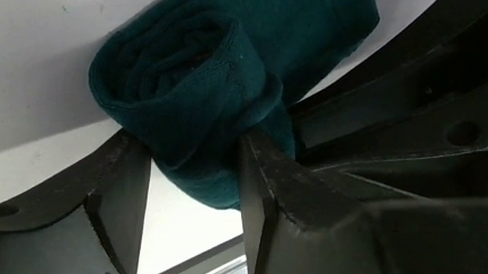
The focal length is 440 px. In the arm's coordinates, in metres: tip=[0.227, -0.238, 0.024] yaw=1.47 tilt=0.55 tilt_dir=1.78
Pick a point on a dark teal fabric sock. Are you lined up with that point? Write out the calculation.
Dark teal fabric sock: at (214, 61)
Spot straight below the gripper: (192, 124)
Gap right in the image: about 0.006 m
Gap up in the image: about 0.028 m
Image right, in the arm's axes = (cos(yaw), sin(yaw)) = (cos(1.47), sin(1.47)) = (0.101, 0.995)
Image up, in the arm's axes = (-sin(yaw), cos(yaw)) = (-0.995, 0.101)
Move = gap right * image right + gap up * image up = 0.006 * (0.101, 0.995) + 0.028 * (-0.995, 0.101) = (-0.027, 0.009) m
Goal = tip + move = (0.227, -0.238) + (-0.027, 0.009) = (0.200, -0.229) m
Distance to move = sqrt((-0.027)^2 + 0.009^2) = 0.028 m
Lined up (within 0.02 m)? 0.028 >= 0.02, so no
